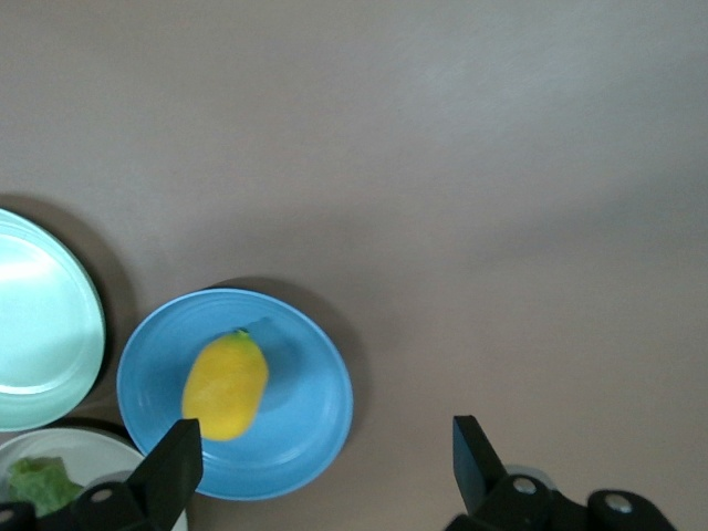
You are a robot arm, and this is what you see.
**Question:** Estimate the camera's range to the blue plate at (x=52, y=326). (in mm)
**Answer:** 357 millimeters

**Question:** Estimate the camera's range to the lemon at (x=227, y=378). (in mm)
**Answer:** 312 millimeters

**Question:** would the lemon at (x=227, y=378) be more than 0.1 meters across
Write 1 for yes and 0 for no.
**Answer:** 0

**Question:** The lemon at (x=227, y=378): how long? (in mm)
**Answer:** 83 millimeters

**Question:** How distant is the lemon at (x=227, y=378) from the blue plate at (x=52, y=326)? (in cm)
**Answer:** 17 centimeters

